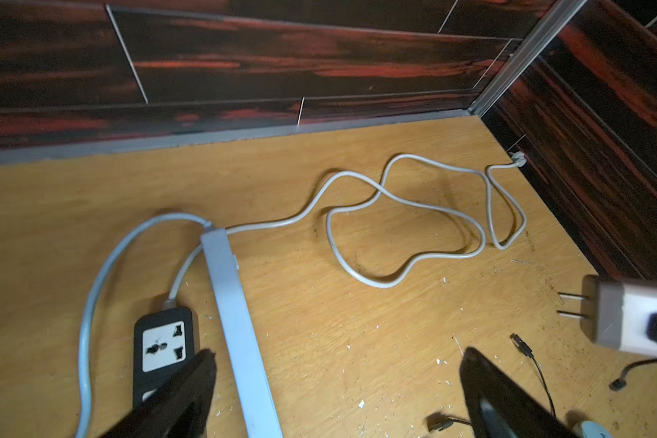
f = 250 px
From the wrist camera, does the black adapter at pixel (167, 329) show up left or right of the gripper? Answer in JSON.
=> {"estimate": "left"}
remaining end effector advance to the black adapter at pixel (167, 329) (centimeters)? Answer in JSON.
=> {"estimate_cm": 10.9}
